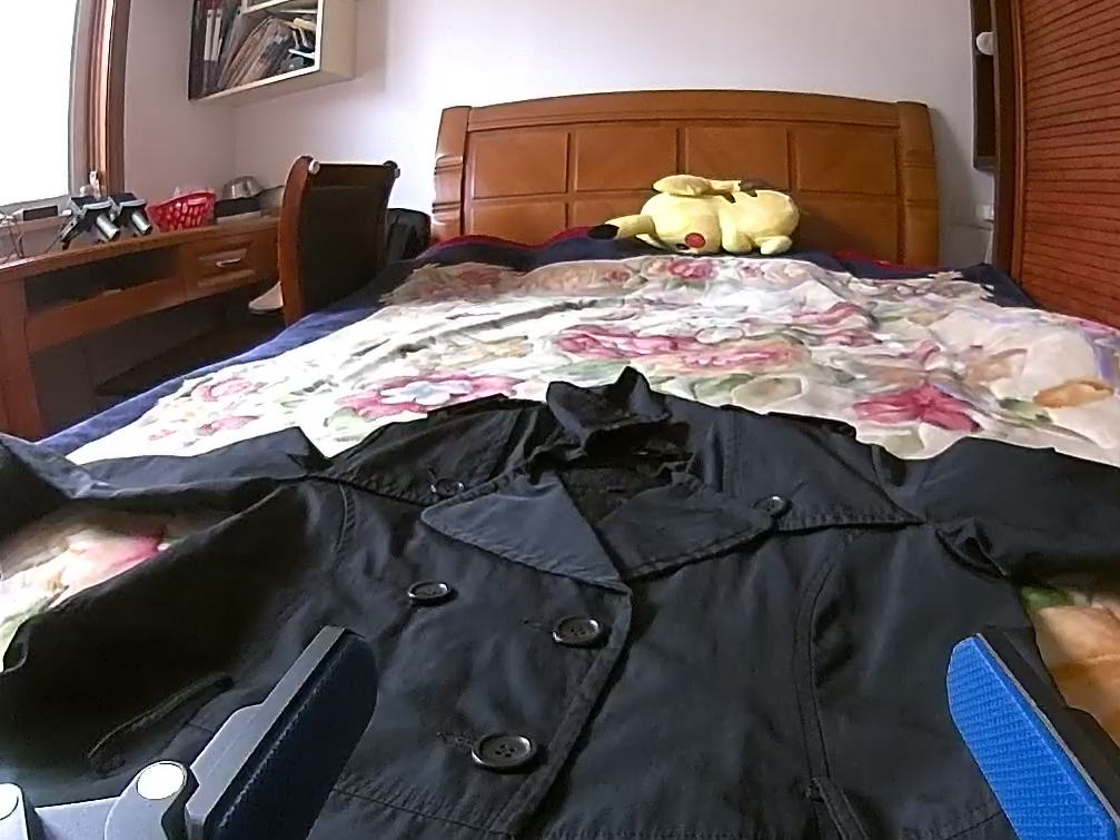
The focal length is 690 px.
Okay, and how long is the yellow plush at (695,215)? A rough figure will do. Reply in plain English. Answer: 0.4 m.
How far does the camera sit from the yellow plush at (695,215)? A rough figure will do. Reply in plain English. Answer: Depth: 1.6 m.
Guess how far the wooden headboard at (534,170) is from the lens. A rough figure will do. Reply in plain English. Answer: It's 1.8 m away.
